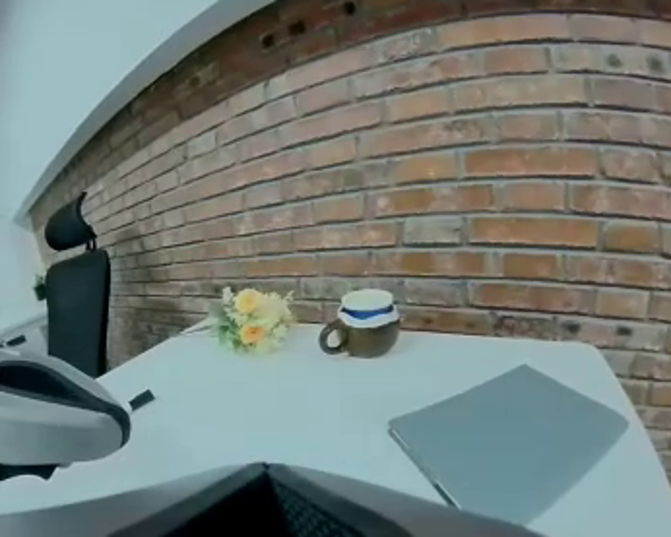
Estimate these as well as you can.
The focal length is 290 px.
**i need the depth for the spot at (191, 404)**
33.8 cm

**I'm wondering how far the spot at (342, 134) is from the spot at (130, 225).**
86.6 cm

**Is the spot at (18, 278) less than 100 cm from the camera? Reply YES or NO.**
NO

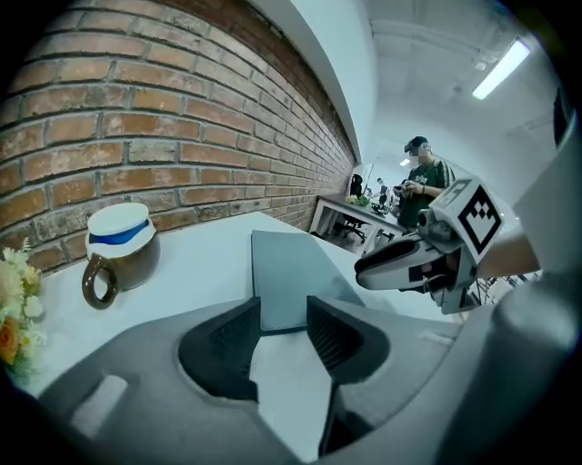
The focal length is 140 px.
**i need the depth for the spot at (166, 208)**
28.4 cm

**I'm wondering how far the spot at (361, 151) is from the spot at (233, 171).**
200.7 cm

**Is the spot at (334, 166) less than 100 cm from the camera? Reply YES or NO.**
NO

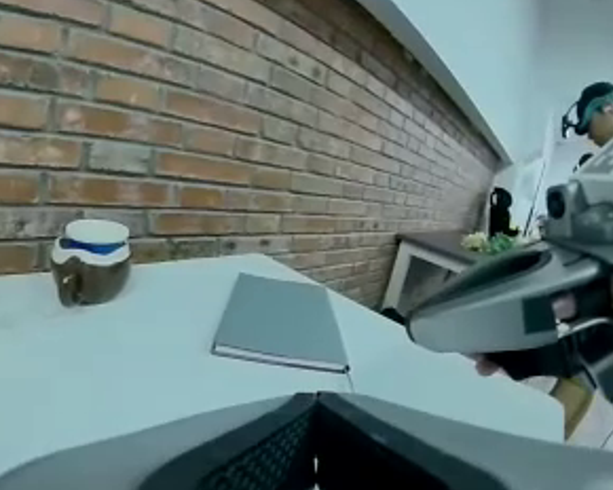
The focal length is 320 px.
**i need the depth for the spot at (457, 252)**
127.5 cm

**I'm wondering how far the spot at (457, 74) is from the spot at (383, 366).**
120.0 cm

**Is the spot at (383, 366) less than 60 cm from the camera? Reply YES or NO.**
YES

